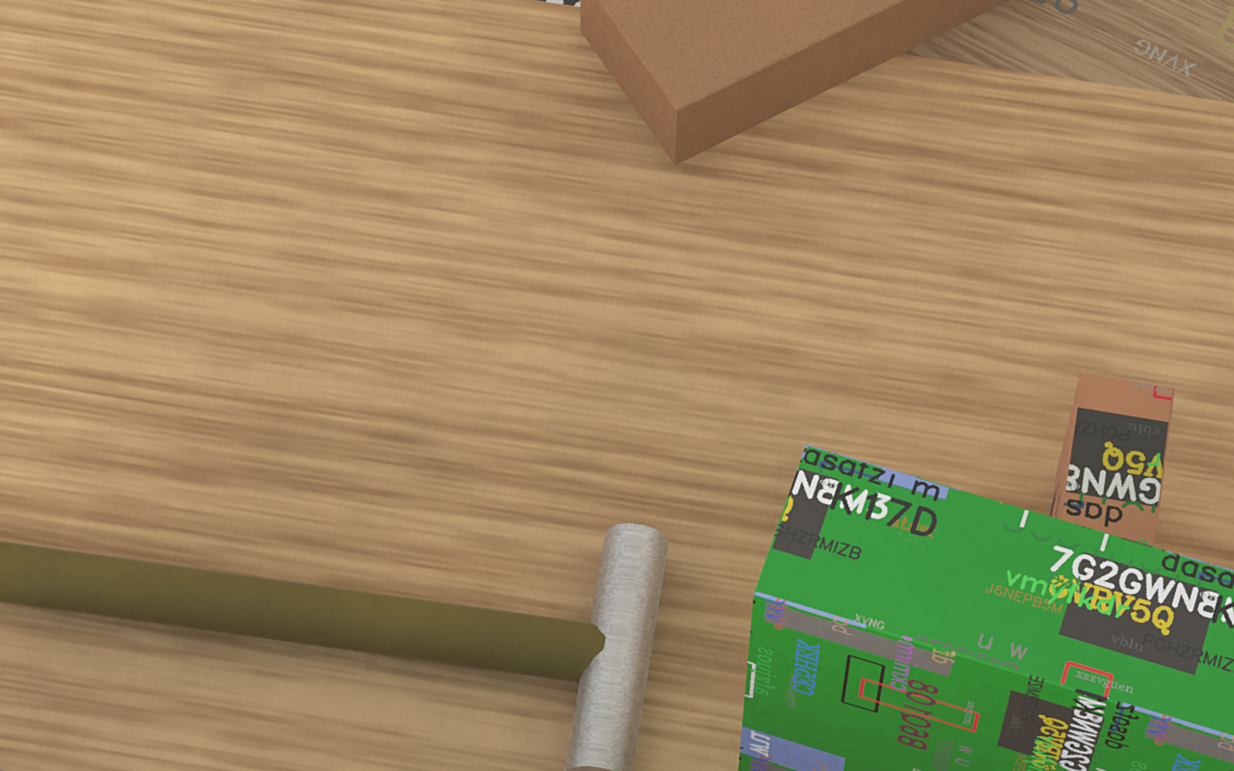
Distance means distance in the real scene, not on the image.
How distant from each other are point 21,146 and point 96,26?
0.236 feet

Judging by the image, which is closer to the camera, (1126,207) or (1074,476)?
(1074,476)

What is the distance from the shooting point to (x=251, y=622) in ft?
4.737

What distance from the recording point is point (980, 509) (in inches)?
45.02

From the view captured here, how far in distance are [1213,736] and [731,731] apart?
1.195 ft

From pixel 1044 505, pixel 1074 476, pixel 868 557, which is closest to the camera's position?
pixel 868 557

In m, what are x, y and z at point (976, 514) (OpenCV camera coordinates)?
(0.117, 0.042, 1.143)

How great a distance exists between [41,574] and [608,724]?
243mm

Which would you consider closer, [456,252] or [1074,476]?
[1074,476]

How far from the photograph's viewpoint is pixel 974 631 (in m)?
1.122

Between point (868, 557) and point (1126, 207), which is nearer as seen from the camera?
point (868, 557)

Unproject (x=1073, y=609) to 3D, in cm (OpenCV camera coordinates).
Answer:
(14.6, 7.2, 112.6)

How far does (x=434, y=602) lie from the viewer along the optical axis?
1.447 meters

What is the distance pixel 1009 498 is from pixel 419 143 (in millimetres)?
312

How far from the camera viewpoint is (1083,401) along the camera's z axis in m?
1.417

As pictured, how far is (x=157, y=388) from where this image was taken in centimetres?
152.0

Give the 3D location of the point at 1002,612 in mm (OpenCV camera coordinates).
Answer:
(123, 73, 1125)

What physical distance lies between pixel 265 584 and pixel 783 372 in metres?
0.246

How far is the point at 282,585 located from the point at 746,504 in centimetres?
20.0

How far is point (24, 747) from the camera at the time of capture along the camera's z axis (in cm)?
143.8

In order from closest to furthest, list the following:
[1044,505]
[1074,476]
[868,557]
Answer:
1. [868,557]
2. [1074,476]
3. [1044,505]

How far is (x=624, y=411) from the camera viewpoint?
1.516 metres

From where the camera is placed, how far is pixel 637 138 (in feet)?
5.198
